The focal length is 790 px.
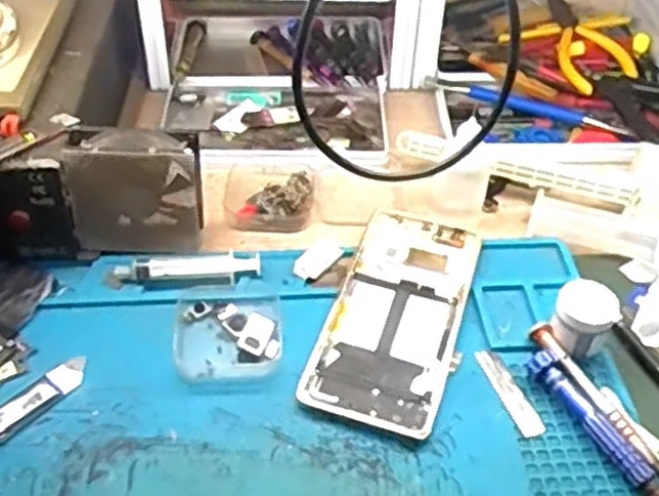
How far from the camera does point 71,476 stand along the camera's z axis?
1.328 ft

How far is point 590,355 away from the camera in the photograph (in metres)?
0.47

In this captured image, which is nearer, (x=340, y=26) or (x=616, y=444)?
(x=616, y=444)

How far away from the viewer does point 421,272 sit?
20.05 inches

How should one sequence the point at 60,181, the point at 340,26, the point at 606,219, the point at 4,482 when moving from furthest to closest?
1. the point at 340,26
2. the point at 606,219
3. the point at 60,181
4. the point at 4,482

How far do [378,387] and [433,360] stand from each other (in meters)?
0.04

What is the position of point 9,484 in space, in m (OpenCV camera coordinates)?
(-0.167, 0.123, 0.399)

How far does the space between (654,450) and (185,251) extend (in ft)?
0.98

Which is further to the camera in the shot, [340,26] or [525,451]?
[340,26]

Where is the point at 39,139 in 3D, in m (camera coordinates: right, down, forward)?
(-0.178, -0.066, 0.467)

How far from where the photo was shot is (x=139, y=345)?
46.2 cm

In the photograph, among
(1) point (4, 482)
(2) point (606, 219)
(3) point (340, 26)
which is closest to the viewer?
(1) point (4, 482)

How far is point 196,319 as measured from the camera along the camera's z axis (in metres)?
0.48

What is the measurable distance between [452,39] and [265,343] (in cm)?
35.1

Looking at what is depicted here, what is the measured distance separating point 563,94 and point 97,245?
15.21 inches

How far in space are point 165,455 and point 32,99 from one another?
238 mm

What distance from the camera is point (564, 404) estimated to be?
0.44m

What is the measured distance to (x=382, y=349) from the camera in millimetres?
461

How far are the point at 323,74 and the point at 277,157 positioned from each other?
9.7cm

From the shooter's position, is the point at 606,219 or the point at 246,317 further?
the point at 606,219

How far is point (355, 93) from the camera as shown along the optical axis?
0.66 m

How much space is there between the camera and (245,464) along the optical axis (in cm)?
41.6

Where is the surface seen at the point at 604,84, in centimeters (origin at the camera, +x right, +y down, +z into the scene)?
(21.7, -13.0, 64.3)
